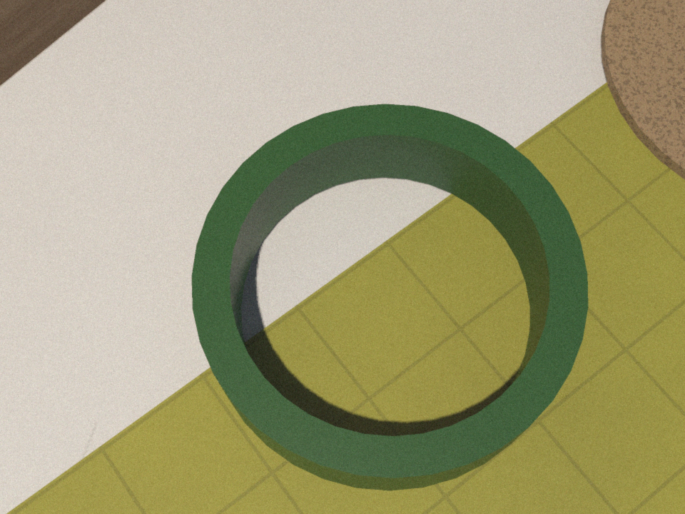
The real-world distance between pixel (283, 113) and pixel (329, 89) is approximately 1.5cm.
Along the camera's viewing axis, pixel (485, 190) is 22.6cm out.
Relative to the camera, pixel (278, 394) sits at a depth of 19.6cm.
The distance between the camera and pixel (660, 440) comes out to 21.5cm.
